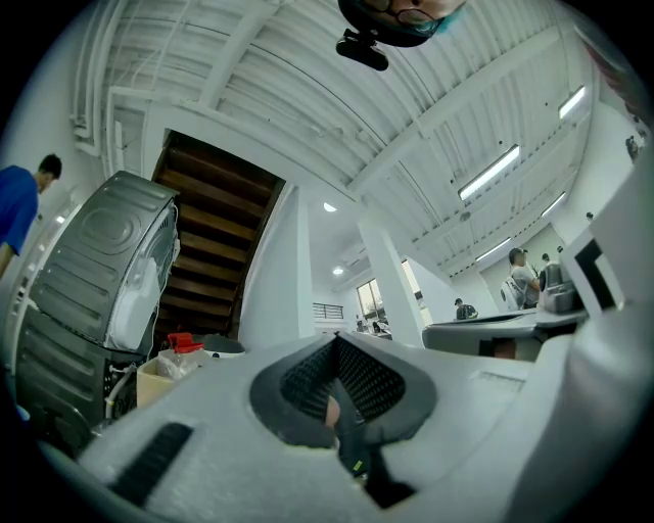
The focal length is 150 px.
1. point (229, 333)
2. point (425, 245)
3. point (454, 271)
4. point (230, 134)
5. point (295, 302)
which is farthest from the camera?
point (454, 271)

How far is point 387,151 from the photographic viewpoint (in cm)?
138.0

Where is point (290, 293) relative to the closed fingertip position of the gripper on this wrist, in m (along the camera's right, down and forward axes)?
(-0.256, 0.150, 0.762)

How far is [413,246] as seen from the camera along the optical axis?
284.1 centimetres

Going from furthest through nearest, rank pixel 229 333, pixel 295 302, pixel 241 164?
pixel 229 333, pixel 241 164, pixel 295 302

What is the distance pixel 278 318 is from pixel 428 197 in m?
2.481

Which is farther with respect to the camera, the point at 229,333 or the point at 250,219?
the point at 229,333

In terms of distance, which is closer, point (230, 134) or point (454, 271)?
point (230, 134)

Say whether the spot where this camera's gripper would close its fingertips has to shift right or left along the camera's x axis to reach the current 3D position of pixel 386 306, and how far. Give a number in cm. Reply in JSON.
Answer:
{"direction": "right", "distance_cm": 46.9}

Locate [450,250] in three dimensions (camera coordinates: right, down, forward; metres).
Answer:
(3.039, -0.213, 3.476)

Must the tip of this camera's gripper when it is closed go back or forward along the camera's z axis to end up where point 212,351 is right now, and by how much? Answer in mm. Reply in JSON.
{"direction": "forward", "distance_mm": 697}

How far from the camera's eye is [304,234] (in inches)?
43.60

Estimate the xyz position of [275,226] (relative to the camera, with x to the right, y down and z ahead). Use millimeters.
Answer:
(-667, -378, 1701)

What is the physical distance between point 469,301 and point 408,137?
5992mm

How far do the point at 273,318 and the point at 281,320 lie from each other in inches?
5.98

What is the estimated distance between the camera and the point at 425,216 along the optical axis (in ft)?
7.755

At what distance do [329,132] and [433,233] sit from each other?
254.2cm

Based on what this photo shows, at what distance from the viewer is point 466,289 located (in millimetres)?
4674

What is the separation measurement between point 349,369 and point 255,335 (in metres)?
1.455

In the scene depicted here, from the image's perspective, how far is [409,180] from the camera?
1772 millimetres

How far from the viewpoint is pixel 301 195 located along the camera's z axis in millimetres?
1381

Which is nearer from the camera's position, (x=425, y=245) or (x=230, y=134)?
(x=230, y=134)

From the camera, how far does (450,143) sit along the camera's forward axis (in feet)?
4.432

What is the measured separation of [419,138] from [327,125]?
896 millimetres

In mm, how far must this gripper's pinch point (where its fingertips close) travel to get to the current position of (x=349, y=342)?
18

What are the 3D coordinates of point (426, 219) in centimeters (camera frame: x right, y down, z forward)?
(162.7, -69.7, 242.4)

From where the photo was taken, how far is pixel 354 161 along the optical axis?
154.1 centimetres
